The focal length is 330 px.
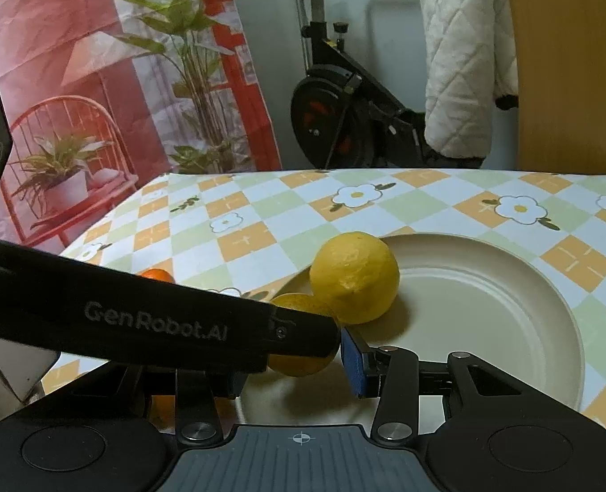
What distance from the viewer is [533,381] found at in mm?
134

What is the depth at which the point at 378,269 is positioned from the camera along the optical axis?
180mm

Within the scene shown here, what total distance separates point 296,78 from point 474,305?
4.984ft

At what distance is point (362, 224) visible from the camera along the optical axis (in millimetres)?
317

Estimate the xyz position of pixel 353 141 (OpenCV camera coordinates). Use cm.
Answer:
(18.8, -38.8, 119.0)

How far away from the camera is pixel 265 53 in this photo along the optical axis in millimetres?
1348

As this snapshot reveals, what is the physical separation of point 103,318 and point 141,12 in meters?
1.056

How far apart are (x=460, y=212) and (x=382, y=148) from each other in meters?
0.942

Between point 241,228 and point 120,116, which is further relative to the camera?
point 120,116

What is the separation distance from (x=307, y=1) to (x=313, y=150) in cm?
77.9

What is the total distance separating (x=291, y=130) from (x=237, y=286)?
1.367 meters

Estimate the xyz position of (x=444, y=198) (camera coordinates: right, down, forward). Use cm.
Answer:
(14.6, -5.0, 32.1)

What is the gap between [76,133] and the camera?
0.748 metres

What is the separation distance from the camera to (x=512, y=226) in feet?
0.838

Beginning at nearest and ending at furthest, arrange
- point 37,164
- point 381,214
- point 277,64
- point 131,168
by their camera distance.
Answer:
point 381,214 → point 37,164 → point 131,168 → point 277,64

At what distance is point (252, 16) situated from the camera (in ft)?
4.057

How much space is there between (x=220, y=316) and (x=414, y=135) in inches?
37.36

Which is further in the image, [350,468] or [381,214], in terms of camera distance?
[381,214]

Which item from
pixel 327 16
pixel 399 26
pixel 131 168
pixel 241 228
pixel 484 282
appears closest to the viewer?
pixel 484 282

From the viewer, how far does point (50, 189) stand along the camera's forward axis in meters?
0.746

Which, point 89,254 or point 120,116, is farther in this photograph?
point 120,116

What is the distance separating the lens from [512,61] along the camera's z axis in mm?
499

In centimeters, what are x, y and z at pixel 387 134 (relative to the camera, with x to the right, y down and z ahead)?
(29.8, -39.4, 110.5)
